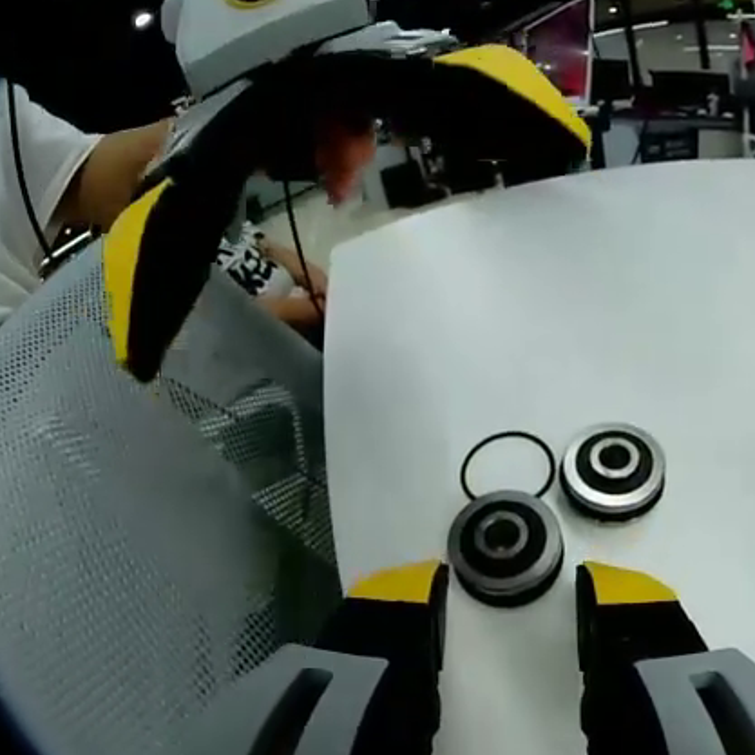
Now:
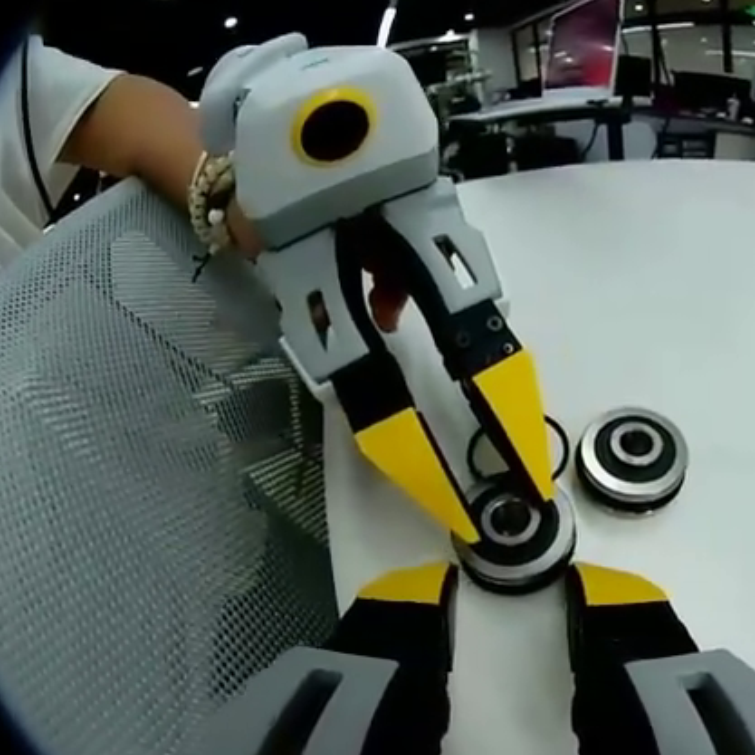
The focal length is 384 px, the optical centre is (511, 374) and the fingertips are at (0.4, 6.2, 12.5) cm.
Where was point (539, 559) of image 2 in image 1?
[528, 571]
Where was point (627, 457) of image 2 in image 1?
[606, 471]
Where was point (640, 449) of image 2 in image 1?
[618, 463]
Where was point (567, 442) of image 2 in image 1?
[553, 459]
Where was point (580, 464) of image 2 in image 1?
[563, 480]
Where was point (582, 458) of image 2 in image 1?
[564, 475]
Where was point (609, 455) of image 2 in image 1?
[589, 470]
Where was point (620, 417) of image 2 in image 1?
[598, 433]
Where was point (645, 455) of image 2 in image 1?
[623, 468]
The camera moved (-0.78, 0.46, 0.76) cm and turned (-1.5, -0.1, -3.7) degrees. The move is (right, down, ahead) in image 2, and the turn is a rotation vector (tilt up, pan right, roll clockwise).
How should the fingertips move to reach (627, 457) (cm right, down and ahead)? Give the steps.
In image 1: (606, 471)
Lens distortion: small
Corrected for the turn = (606, 471) rotated by (1.5, 0.1, 3.7) degrees = (600, 466)
Parallax in x = 600 - 627 = -27 px
Pixels from centre = 600 - 511 = 89 px
Depth = (focal length * move right - pixels from centre * move ahead) / parallax = (384 * (-0.78) - 89 * 0.76) / (-27) = (-299.52 - 67.64) / (-27) = -367.16 / (-27) = 13.6 cm
Right of the camera ~ 4.3 cm
Down from the camera ~ 3.1 cm
Offset = (right, down, depth) - fingertips = (4.3, 3.1, 13.6) - (0.4, 6.2, 12.5) = (3.9, -3.1, 1.1) cm
Between the fingers? no
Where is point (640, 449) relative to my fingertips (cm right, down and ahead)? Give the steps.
In image 1: (618, 463)
Lens distortion: small
Corrected for the turn = (618, 463) rotated by (1.5, 0.1, 3.7) degrees = (612, 459)
Parallax in x = 612 - 640 = -28 px
Pixels from centre = 612 - 511 = 101 px
Depth = (focal length * move right - pixels from centre * move ahead) / parallax = (384 * (-0.78) - 101 * 0.76) / (-28) = (-299.52 - 76.76) / (-28) = -376.28 / (-28) = 13.4 cm
Right of the camera ~ 4.8 cm
Down from the camera ~ 2.8 cm
Offset = (right, down, depth) - fingertips = (4.8, 2.8, 13.4) - (0.4, 6.2, 12.5) = (4.4, -3.4, 0.9) cm
Between the fingers? no
